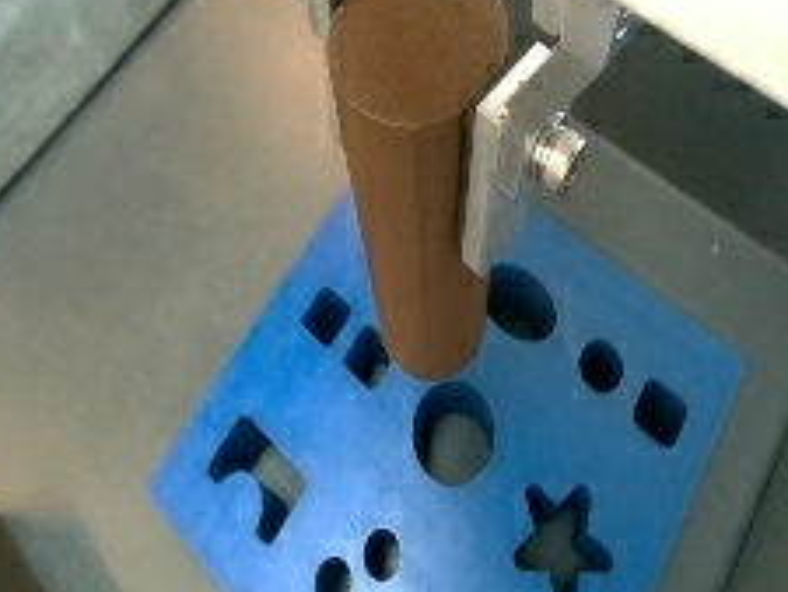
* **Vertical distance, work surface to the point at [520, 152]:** 24.4 centimetres
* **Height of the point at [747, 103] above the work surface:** 7.7 centimetres
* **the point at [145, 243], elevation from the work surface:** 0.0 centimetres
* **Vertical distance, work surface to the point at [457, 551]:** 4.9 centimetres
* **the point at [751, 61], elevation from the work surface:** 27.7 centimetres
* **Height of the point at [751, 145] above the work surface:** 5.6 centimetres
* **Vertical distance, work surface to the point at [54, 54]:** 3.2 centimetres
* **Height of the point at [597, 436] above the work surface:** 4.9 centimetres
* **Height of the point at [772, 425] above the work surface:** 0.0 centimetres
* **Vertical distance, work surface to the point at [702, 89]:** 7.1 centimetres
